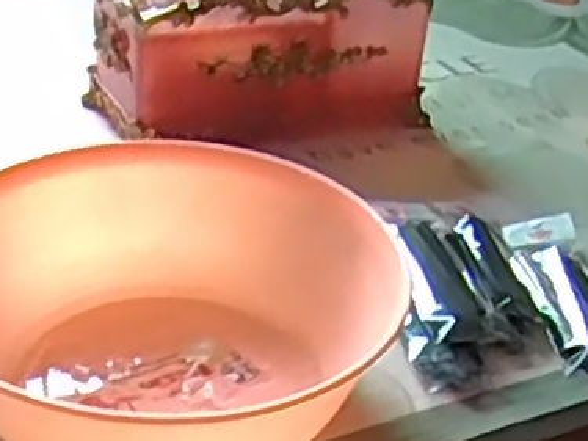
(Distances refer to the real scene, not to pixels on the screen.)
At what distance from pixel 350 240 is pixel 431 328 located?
75mm

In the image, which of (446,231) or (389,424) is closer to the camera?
(389,424)

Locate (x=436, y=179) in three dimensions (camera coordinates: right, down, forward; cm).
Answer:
(11.2, -3.2, 78.9)

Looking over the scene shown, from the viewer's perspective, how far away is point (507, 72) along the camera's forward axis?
979 millimetres

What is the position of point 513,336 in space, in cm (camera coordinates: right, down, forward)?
(13.2, 7.0, 60.7)

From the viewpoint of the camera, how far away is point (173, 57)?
0.754 meters

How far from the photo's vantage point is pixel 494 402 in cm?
55.8

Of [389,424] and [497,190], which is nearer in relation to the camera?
[389,424]

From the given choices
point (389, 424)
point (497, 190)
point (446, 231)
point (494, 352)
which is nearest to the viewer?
point (389, 424)

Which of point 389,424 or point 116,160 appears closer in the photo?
point 389,424

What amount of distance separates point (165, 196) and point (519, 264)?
24.8cm

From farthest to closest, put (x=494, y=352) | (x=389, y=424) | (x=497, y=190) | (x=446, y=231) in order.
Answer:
(x=497, y=190) > (x=446, y=231) > (x=494, y=352) > (x=389, y=424)

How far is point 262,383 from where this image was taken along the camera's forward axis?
55.7 centimetres

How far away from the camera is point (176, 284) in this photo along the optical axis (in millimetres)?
597

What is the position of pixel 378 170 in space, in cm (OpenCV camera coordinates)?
(6.8, -4.0, 80.2)

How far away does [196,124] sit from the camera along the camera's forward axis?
78.2cm

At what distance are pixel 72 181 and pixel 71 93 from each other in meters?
0.320

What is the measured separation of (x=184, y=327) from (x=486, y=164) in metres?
0.334

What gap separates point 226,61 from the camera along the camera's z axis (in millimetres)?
773

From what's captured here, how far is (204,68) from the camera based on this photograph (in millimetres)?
768

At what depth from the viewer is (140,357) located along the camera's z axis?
56.4 cm

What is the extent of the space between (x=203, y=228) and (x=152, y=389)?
10.3 cm

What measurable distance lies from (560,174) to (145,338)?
39.0 centimetres
